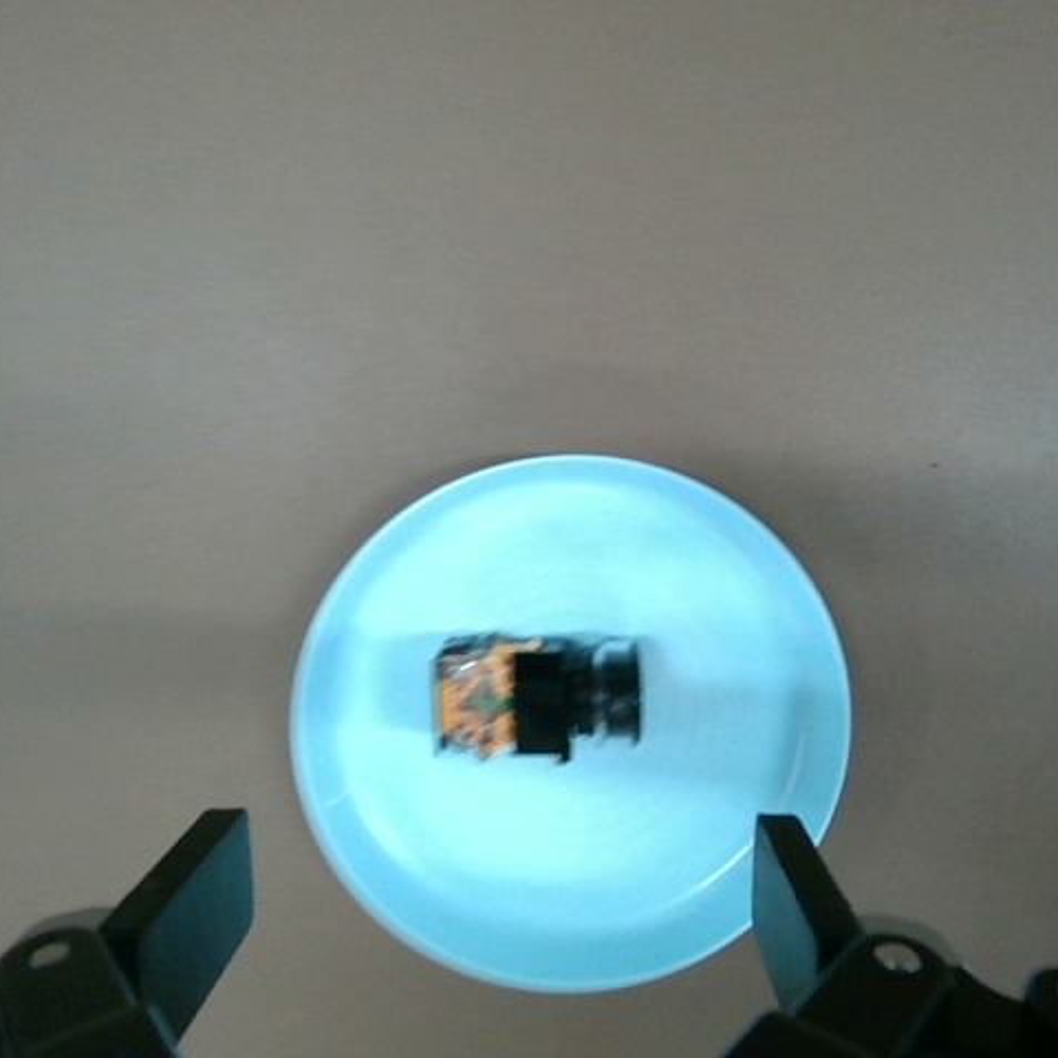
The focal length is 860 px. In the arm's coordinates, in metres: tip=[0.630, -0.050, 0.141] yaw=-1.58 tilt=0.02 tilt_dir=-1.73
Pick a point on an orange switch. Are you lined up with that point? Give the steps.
Orange switch: at (532, 693)
Where the gripper would land: (516, 702)
Gap right in the picture ≈ 0.006 m
Gap up in the picture ≈ 0.003 m
Picture right, in the arm's axes = (cos(yaw), sin(yaw)) = (cos(-1.58), sin(-1.58)) = (-0.009, -1.000)
Picture up, in the arm's axes = (-sin(yaw), cos(yaw)) = (1.000, -0.009)
Move = gap right × picture right + gap up × picture up = 0.006 × (-0.009, -1.000) + 0.003 × (1.000, -0.009) = (0.003, -0.006) m
Goal = tip + move = (0.630, -0.050) + (0.003, -0.006) = (0.633, -0.056) m
Length of the move = √(0.003² + (-0.006)²) = 0.007 m
Lined up (within 0.02 m)? 0.007 < 0.02, so yes
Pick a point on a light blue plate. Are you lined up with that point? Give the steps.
Light blue plate: at (384, 578)
Where the gripper would land: (516, 702)
Gap right in the picture ≈ -0.043 m
Gap up in the picture ≈ 0.039 m
Picture right, in the arm's axes = (cos(yaw), sin(yaw)) = (cos(-1.58), sin(-1.58)) = (-0.009, -1.000)
Picture up, in the arm's axes = (-sin(yaw), cos(yaw)) = (1.000, -0.009)
Move = gap right × picture right + gap up × picture up = -0.043 × (-0.009, -1.000) + 0.039 × (1.000, -0.009) = (0.039, 0.043) m
Goal = tip + move = (0.630, -0.050) + (0.039, 0.043) = (0.669, -0.007) m
Length of the move = √(0.039² + 0.043²) = 0.058 m
Lined up (within 0.02 m)? 0.058 ≥ 0.02, so no
